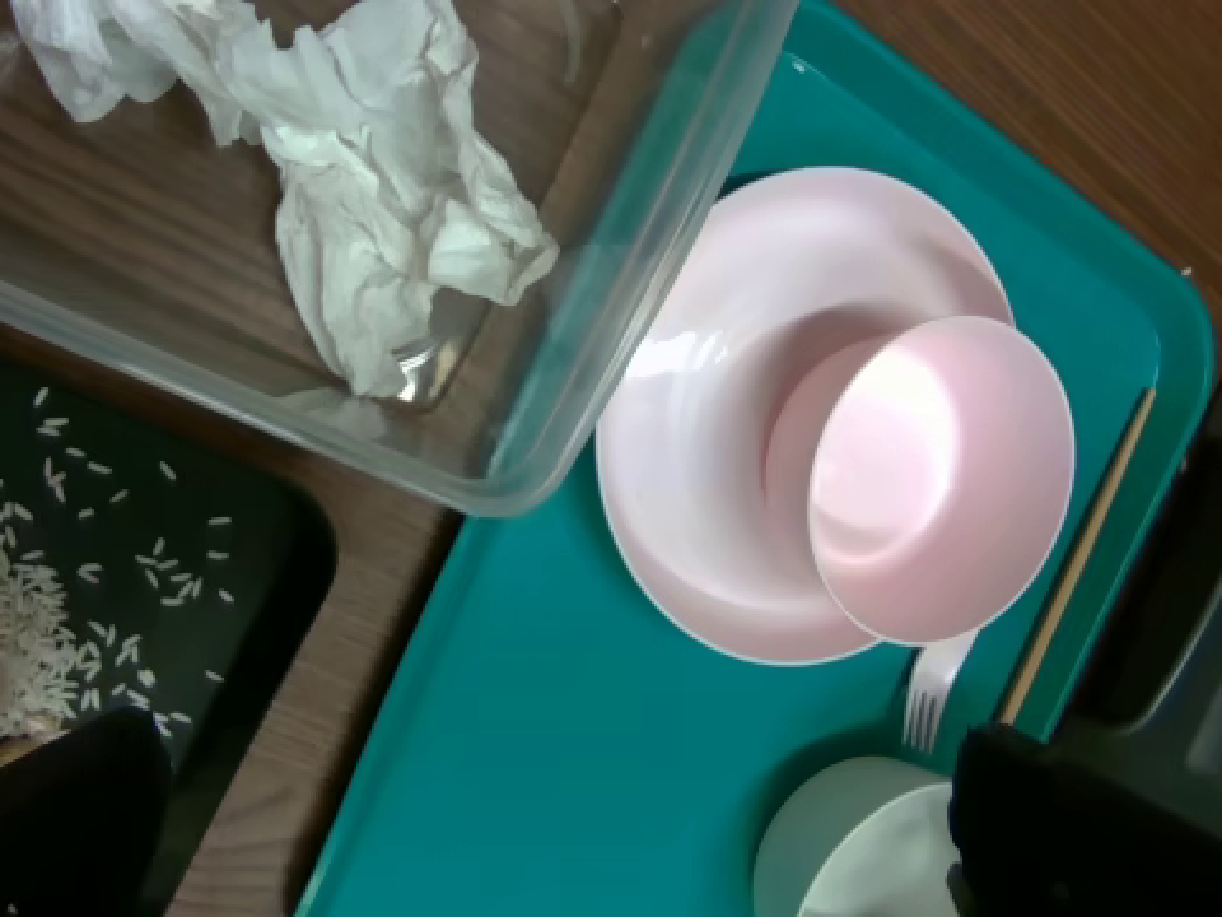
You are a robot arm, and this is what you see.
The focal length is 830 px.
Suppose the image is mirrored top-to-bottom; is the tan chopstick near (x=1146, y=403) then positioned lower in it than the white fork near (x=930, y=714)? Yes
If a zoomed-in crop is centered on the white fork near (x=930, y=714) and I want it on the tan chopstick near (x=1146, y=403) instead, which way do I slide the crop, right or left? Right
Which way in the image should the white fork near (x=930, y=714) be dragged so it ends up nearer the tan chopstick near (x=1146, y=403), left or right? Right
